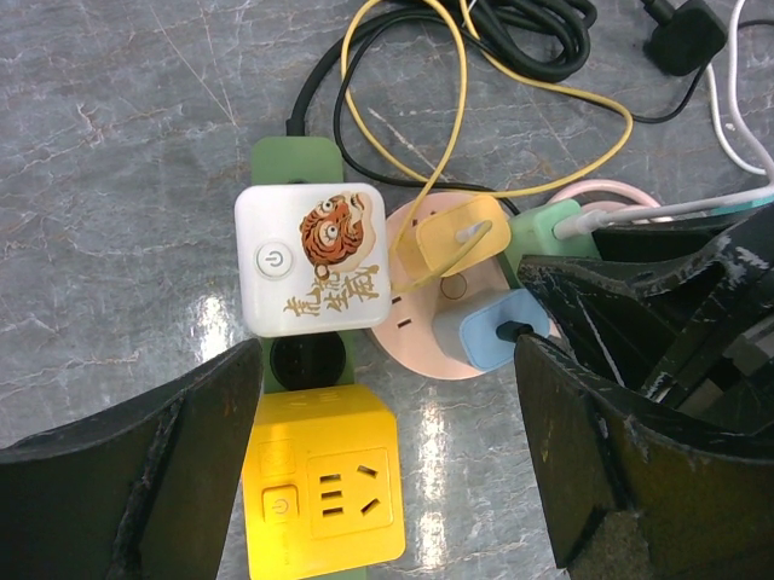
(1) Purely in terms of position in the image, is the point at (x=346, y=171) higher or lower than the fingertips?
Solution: higher
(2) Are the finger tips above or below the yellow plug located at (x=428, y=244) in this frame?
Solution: below
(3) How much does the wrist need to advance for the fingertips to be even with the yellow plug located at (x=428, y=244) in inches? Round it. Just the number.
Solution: 3
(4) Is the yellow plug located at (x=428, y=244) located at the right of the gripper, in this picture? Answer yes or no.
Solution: yes
